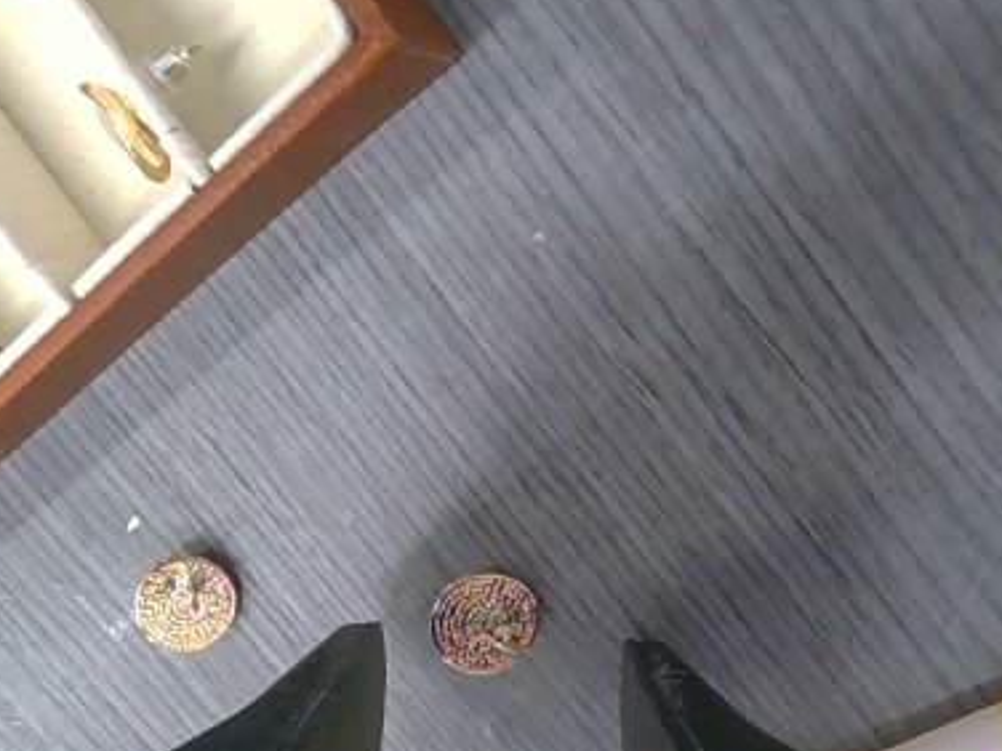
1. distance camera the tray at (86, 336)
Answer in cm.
13.0 centimeters
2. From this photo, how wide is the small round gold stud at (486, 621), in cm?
1.6 centimeters
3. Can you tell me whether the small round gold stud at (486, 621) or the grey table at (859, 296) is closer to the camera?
the grey table
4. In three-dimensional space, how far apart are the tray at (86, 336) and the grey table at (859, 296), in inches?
3.8 inches
